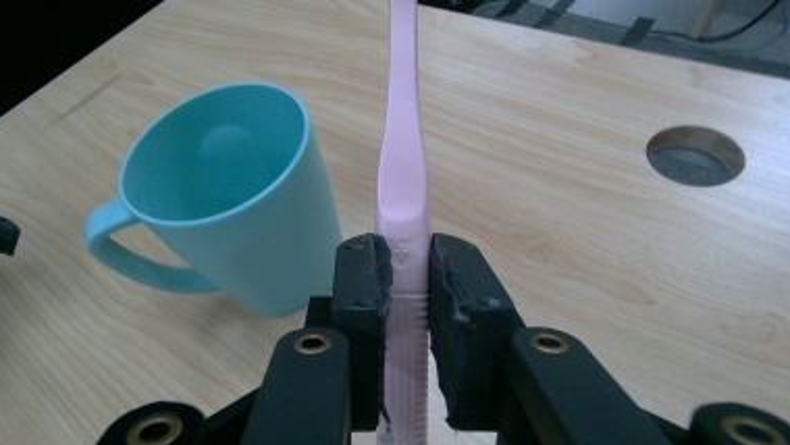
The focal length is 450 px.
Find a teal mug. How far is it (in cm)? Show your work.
Location: (225, 190)
Opposite edges: (198, 292), (251, 84)
Size in the image = √((251 − 198)² + (292 − 84)²) = 215 px
Physical size ≈ 11.5 cm
Distance from the camera = focal length × physical size / size in the image = 450 × 11.5 / 215 = 24.1 cm
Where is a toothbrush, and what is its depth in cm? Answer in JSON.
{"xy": [402, 184], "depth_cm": 9.5}
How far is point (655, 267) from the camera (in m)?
0.233
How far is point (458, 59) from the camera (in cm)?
35.8
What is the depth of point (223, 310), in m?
0.269
